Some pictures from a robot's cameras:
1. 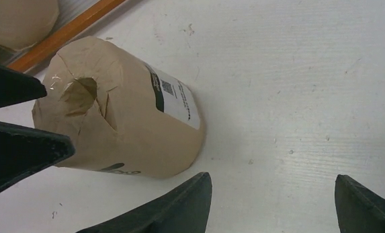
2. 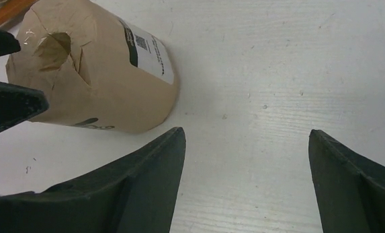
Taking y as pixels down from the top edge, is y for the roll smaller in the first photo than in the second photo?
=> no
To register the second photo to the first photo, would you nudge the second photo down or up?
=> down
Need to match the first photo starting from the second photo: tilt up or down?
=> up
